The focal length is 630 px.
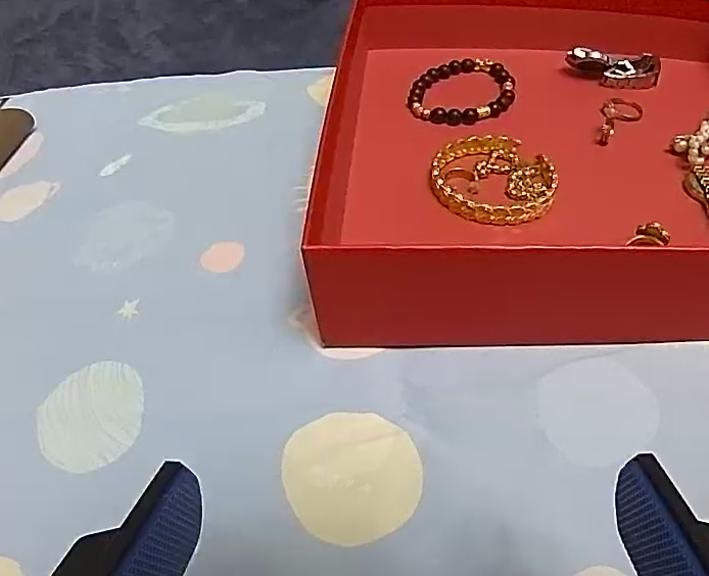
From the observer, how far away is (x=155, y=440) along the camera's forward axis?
0.694 ft

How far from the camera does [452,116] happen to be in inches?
12.51

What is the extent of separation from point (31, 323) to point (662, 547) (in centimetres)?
25.9

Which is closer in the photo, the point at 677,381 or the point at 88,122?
the point at 677,381

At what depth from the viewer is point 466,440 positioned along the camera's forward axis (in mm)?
201

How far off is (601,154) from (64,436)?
0.902 ft

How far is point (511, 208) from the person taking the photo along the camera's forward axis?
26.3cm

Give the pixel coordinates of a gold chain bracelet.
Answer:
[495, 182]

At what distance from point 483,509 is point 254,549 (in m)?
0.072

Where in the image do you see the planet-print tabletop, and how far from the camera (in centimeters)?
[225, 437], 21.0 centimeters

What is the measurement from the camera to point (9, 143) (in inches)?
13.79

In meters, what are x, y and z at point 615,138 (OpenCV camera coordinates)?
(0.135, -0.080, 0.306)

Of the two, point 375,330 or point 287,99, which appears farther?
point 287,99

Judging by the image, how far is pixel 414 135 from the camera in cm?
31.7

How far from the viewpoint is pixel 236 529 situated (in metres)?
0.187

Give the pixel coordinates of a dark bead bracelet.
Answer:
(462, 95)

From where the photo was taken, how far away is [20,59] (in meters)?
0.829

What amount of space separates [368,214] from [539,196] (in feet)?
0.255

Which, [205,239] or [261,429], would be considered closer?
[261,429]

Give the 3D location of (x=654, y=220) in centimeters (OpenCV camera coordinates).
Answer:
(13.5, -3.2, 26.2)
